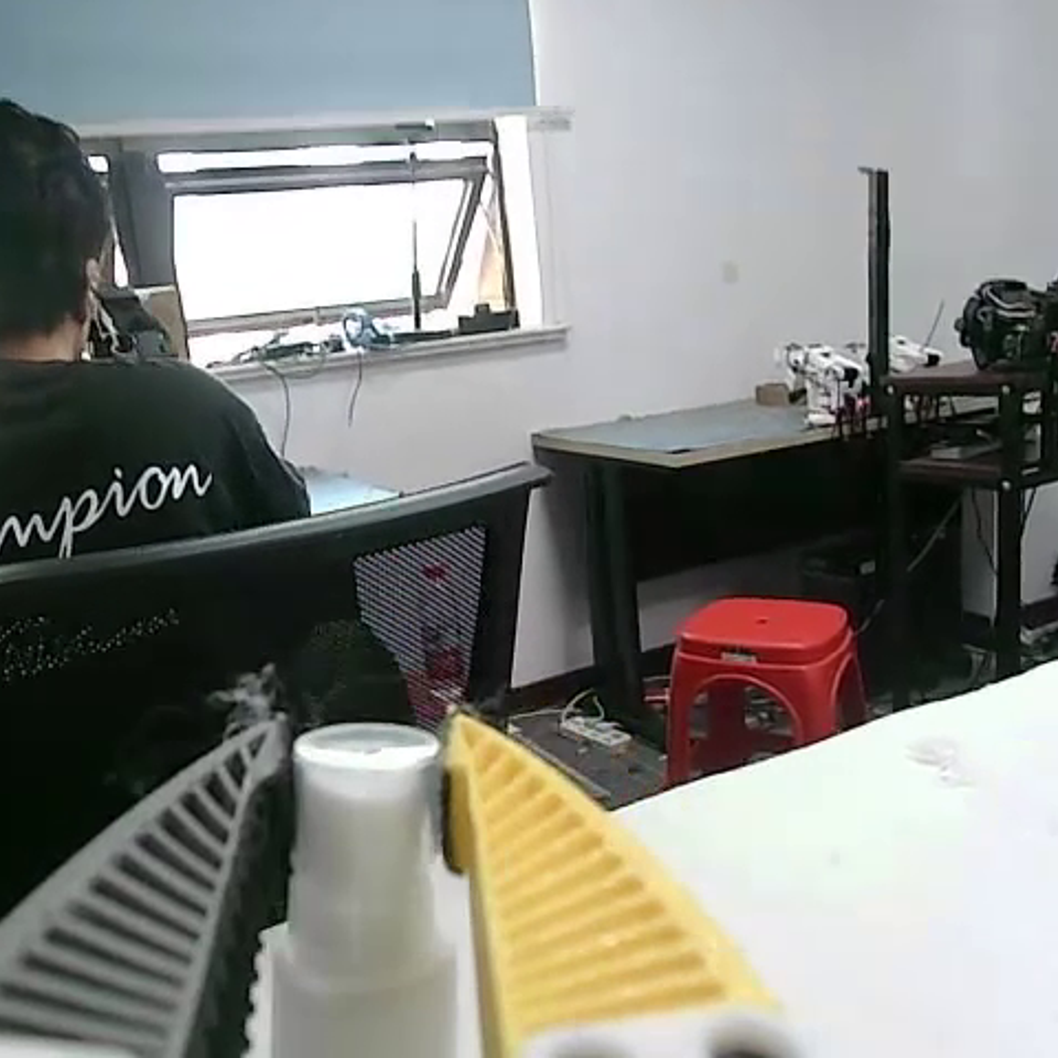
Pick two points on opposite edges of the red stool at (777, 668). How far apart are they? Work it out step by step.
Physical size ≈ 33.7 cm
Opposite edges: (669, 701), (854, 645)
Size in the image = √((854 - 669)² + (701 - 645)²) = 193 px
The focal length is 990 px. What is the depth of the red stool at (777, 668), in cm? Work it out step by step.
Distance from the camera = focal length × physical size / size in the image = 990 × 33.7 / 193 = 172.9 cm
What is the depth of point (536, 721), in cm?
242.8
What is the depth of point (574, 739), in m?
2.30
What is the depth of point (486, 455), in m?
2.29
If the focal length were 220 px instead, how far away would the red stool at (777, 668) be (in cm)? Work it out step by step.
Distance from the camera = focal length × physical size / size in the image = 220 × 33.7 / 193 = 38.4 cm
